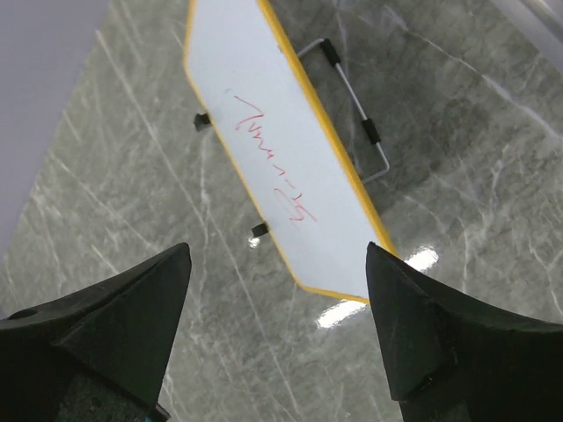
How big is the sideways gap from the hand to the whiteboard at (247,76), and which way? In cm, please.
left 2.9 cm
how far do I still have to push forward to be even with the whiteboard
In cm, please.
17.7 cm
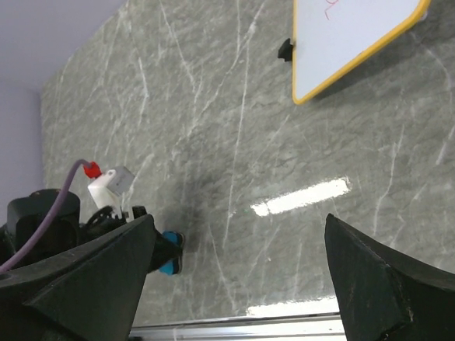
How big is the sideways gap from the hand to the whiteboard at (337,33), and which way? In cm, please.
right 9.5 cm
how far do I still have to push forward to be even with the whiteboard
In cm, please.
24.2 cm
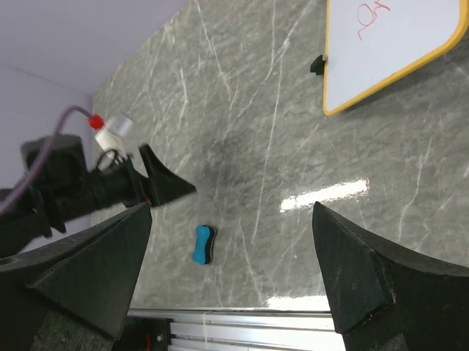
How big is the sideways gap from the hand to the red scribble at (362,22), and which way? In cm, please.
right 14.9 cm
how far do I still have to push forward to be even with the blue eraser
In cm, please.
17.7 cm
